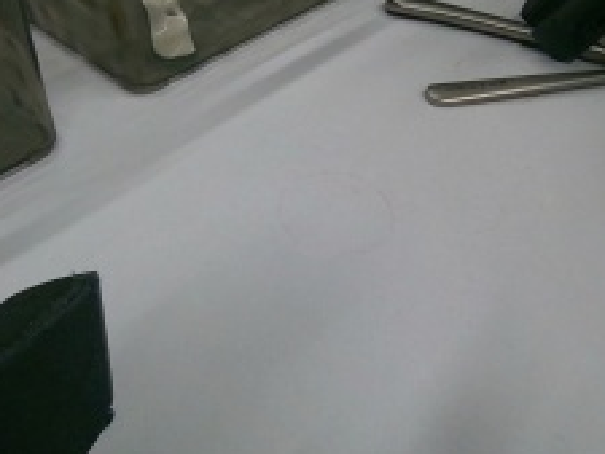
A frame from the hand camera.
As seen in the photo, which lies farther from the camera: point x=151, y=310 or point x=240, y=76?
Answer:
Point x=240, y=76.
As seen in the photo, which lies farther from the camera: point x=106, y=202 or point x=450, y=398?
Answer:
Point x=106, y=202.
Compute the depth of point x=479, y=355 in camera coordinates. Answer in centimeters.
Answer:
17.1 cm.
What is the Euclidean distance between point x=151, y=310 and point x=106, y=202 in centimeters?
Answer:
4.6 cm.
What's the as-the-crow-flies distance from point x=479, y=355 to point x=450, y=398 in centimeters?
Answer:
1.8 cm.
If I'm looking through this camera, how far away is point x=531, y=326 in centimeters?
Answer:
18.0 cm.
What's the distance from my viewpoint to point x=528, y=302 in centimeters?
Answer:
18.6 cm.
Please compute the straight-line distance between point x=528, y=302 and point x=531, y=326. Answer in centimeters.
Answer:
1.0 cm.
